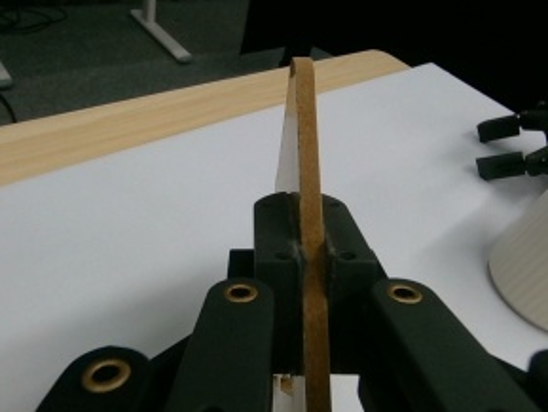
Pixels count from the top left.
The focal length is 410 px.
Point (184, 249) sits 267 mm from the camera.
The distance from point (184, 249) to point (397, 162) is 235 mm.
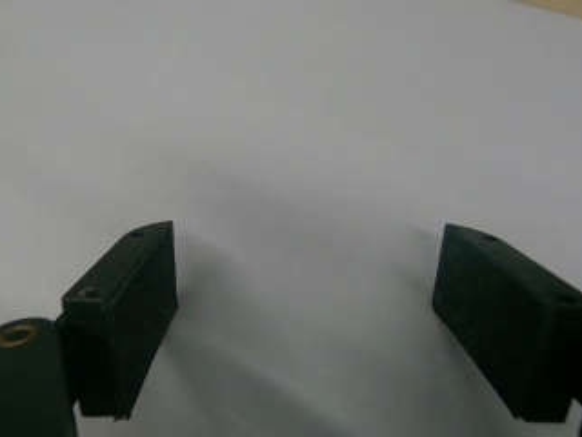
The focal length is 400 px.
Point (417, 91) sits 147 mm from the camera.
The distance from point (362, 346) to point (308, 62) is 107 mm.
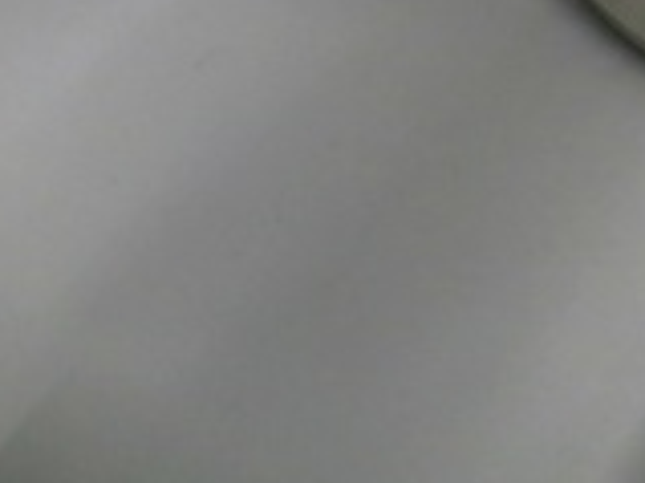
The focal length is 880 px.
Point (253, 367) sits 109 mm from the camera.
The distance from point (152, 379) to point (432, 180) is 47 mm.
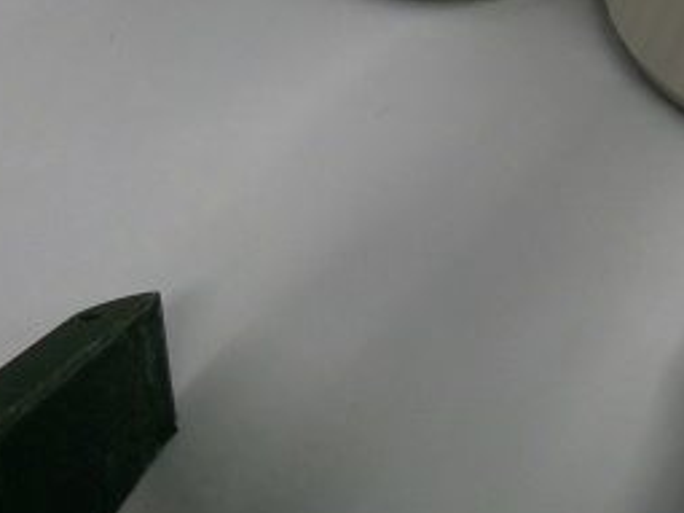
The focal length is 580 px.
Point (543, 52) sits 131 mm from the camera.
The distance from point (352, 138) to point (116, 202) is 49 mm.
